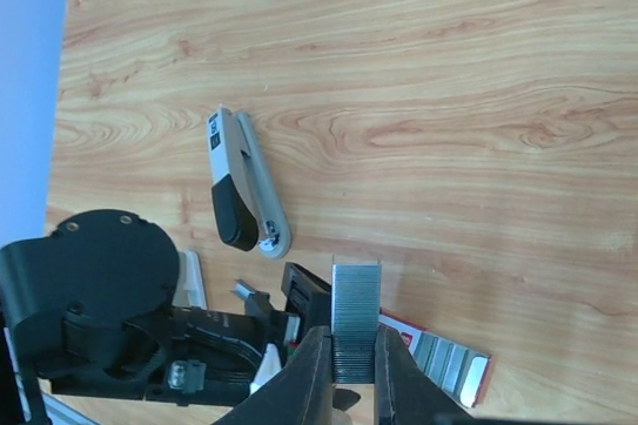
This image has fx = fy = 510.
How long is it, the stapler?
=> about 14.2 centimetres
